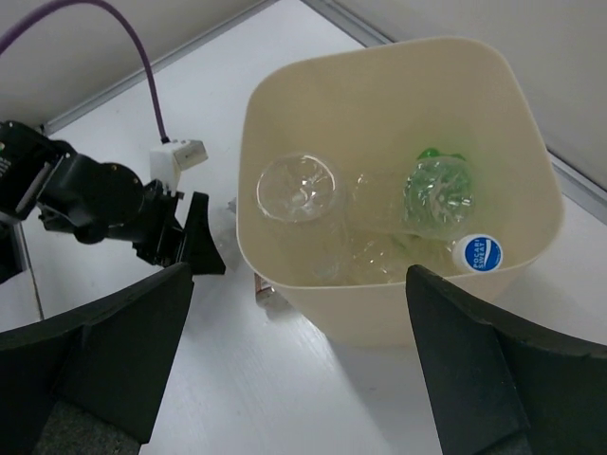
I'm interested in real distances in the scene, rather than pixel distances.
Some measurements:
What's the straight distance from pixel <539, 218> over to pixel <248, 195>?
About 194 millimetres
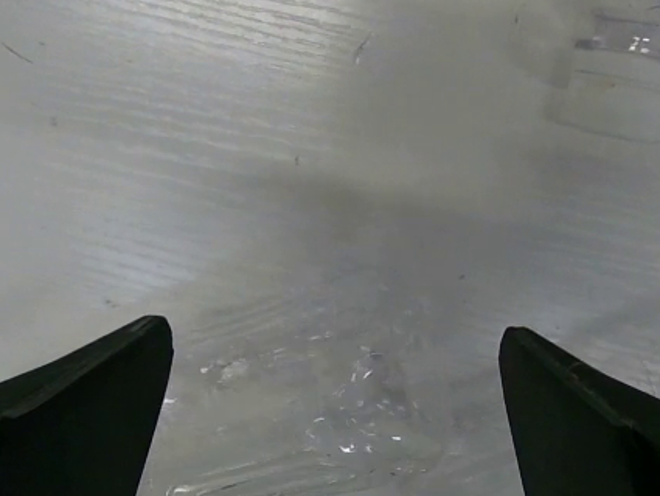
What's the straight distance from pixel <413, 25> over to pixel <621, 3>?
About 66 millimetres
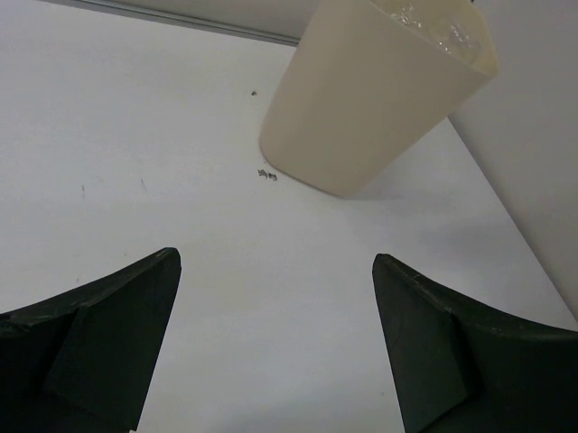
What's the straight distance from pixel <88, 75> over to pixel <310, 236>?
About 367 millimetres
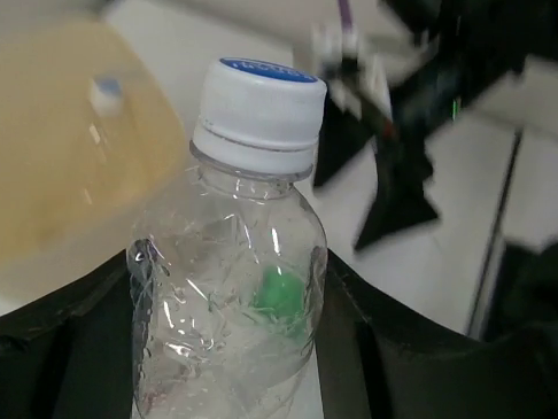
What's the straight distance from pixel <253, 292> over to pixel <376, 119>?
About 247 millimetres
